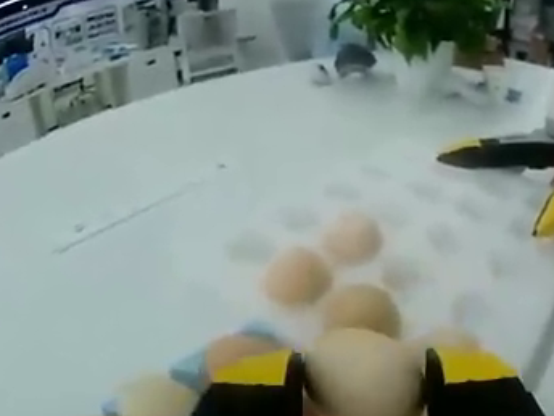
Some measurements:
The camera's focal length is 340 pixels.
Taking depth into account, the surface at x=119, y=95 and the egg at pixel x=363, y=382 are 298 centimetres apart.
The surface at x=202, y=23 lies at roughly 256 centimetres from the camera.
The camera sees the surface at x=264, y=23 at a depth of 282 centimetres.
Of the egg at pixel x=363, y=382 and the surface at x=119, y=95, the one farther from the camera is the surface at x=119, y=95.
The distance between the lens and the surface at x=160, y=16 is 283 centimetres.
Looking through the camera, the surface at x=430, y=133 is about 48 centimetres away.
